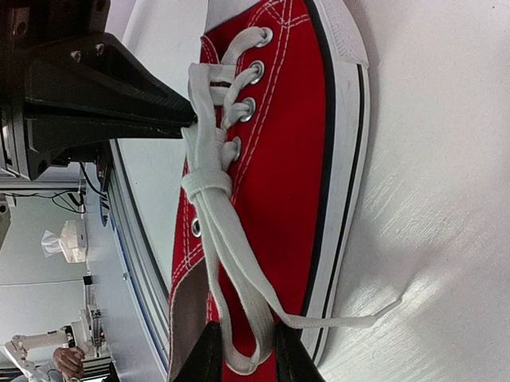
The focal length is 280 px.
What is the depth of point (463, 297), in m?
0.076
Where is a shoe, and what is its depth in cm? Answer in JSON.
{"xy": [275, 141], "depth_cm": 9.4}
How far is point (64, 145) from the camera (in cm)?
10.6
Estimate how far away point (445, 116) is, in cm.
8.3
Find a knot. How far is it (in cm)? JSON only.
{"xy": [201, 179], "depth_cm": 9.4}
